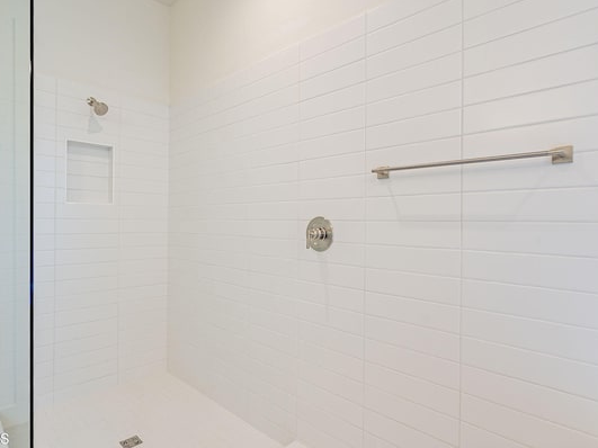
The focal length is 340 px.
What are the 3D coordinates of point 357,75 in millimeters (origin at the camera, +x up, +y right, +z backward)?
(612, 240, -1401)

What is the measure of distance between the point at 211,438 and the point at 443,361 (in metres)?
1.33

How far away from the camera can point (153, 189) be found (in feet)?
8.16

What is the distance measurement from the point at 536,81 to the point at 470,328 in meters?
0.77

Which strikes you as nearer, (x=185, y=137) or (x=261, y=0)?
(x=261, y=0)

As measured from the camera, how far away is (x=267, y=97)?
5.86ft

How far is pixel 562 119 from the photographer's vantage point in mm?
959

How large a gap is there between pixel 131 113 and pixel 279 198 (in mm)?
1427

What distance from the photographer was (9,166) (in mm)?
1588

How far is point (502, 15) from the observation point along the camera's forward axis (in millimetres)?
1044

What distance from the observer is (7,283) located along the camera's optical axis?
1.65m

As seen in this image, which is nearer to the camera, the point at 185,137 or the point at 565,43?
the point at 565,43

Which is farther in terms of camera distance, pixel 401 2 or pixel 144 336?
pixel 144 336

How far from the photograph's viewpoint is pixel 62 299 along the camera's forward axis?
209 cm

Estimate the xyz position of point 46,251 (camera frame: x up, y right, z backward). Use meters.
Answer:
(-0.17, -1.55, -2.02)

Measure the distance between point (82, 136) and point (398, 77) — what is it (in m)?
2.00

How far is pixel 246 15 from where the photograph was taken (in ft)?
6.35

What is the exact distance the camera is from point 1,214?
1698 millimetres

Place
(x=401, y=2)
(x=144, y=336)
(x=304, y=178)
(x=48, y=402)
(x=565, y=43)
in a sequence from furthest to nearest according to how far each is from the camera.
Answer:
1. (x=144, y=336)
2. (x=48, y=402)
3. (x=304, y=178)
4. (x=401, y=2)
5. (x=565, y=43)

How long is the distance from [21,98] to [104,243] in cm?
112

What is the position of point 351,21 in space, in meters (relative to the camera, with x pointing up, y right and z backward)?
(0.85, 0.22, -1.41)

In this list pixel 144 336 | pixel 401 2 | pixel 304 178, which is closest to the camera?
pixel 401 2

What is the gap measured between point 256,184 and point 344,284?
754 mm
